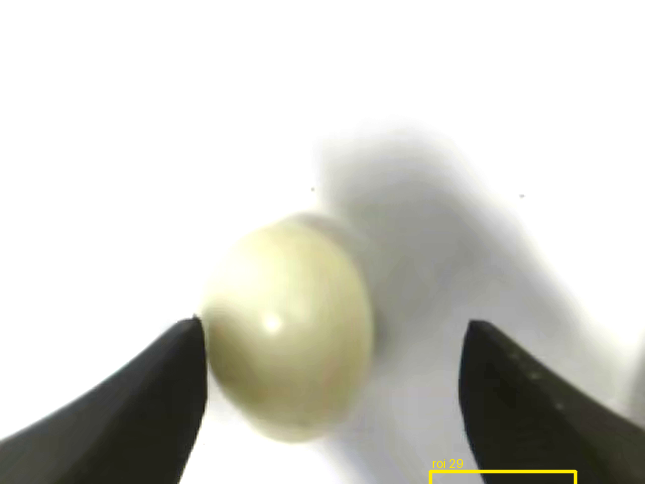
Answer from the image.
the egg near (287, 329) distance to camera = 0.125 m
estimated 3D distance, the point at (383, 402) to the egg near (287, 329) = 0.064 m
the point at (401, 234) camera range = 0.163 m
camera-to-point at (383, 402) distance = 0.170 m
